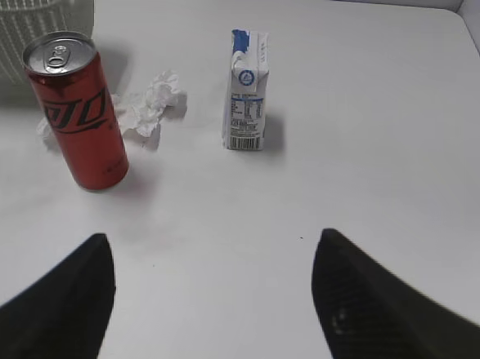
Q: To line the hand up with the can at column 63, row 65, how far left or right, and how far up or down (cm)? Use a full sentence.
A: The horizontal and vertical correction to target the can at column 63, row 65 is 10.7 centimeters to the left and 2.8 centimeters up.
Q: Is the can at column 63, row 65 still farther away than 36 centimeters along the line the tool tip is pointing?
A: No
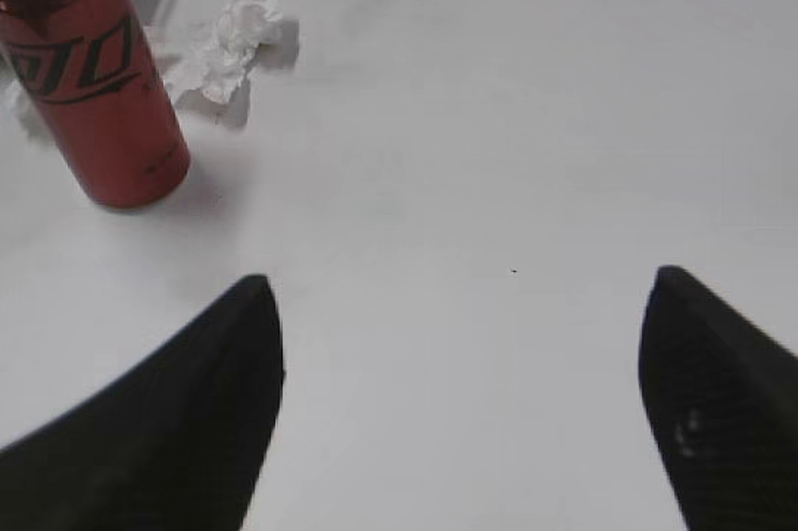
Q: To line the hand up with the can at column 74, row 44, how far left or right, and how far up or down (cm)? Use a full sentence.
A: The horizontal and vertical correction to target the can at column 74, row 44 is 15.4 centimeters to the left and 0.2 centimeters up.
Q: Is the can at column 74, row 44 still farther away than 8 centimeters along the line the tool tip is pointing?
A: Yes
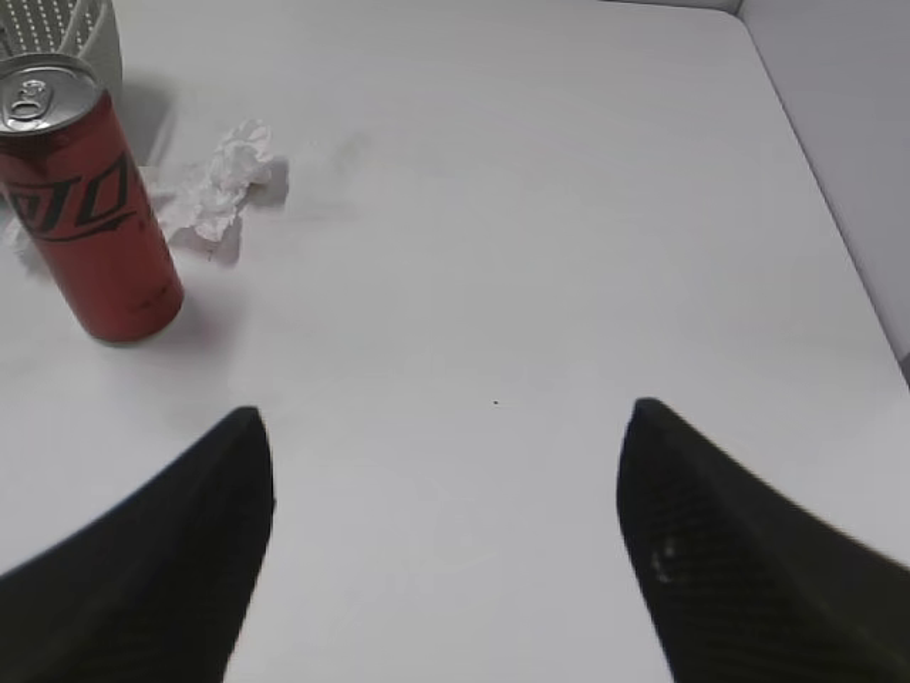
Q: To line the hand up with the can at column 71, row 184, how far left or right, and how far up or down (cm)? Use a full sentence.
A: The horizontal and vertical correction to target the can at column 71, row 184 is 15.4 centimeters to the left and 0.2 centimeters up.
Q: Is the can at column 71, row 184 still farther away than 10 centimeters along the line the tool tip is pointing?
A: Yes
